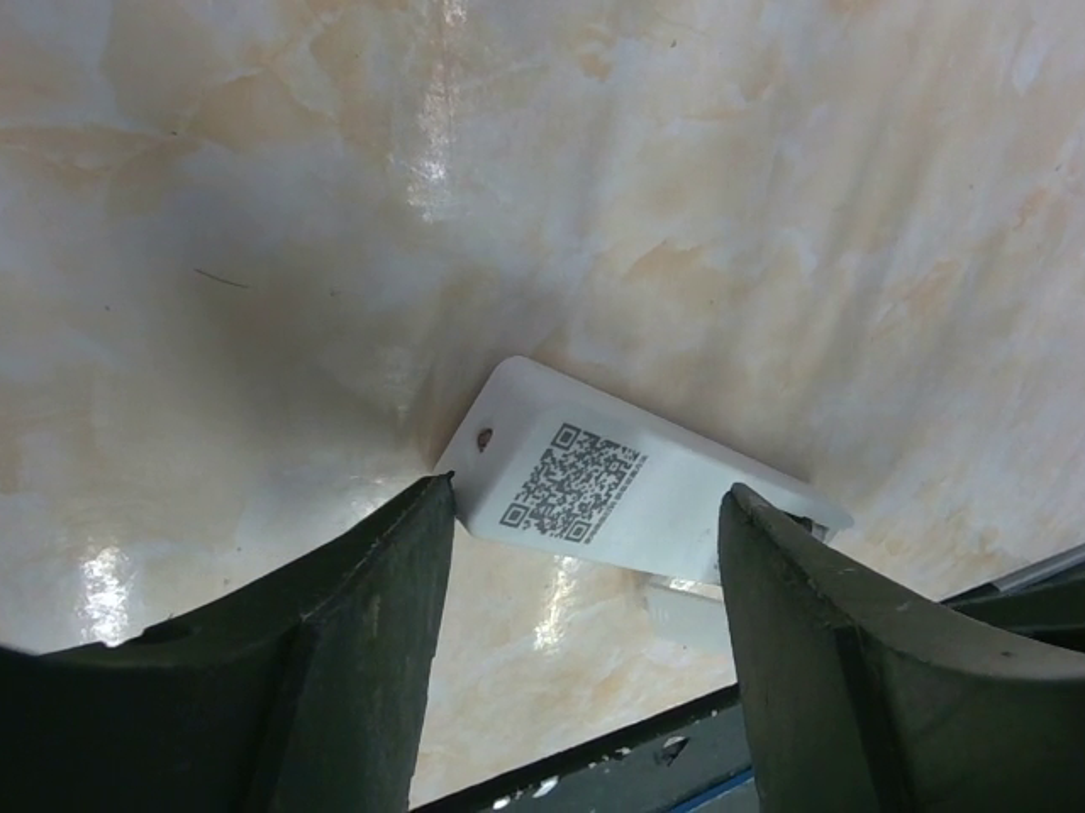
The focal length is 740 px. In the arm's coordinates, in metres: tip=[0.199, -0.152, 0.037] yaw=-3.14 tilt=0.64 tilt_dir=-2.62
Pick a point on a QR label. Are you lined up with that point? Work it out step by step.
QR label: pixel (573, 483)
Going straight down, the gripper lands at: (562, 483)
Gap right in the image ≈ 0.003 m
Gap up in the image ≈ -0.002 m
Image right, in the arm's axes = (cos(yaw), sin(yaw)) = (cos(-3.14), sin(-3.14)) = (-1.000, -0.002)
Image up, in the arm's axes = (-sin(yaw), cos(yaw)) = (0.002, -1.000)
Move = gap right · image right + gap up · image up = 0.003 · (-1.000, -0.002) + (-0.002) · (0.002, -1.000) = (-0.003, 0.002) m
Target = tip + move = (0.199, -0.152) + (-0.003, 0.002) = (0.196, -0.150) m
Distance to move = √((-0.003)² + 0.002²) = 0.004 m
Lined up (within 0.02 m)? 0.004 < 0.02, so yes
